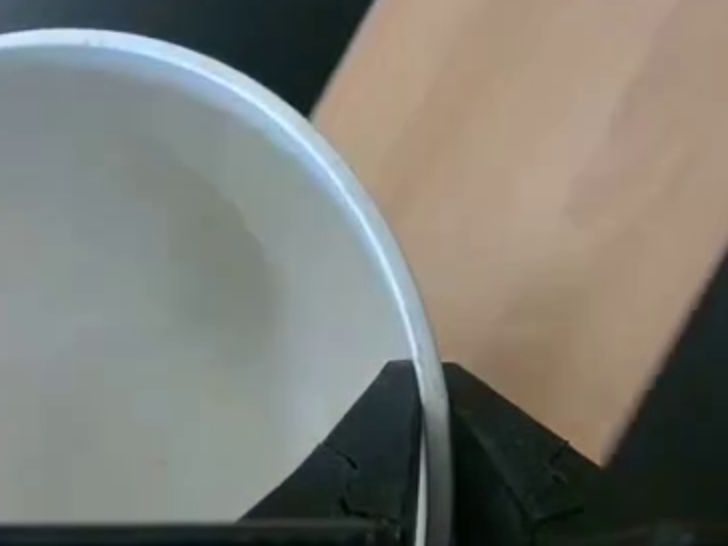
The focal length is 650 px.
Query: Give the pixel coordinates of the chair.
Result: I don't see the chair anywhere in the frame.
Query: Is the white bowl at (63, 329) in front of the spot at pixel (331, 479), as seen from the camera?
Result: No
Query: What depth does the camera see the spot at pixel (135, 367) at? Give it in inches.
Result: 5.9 in
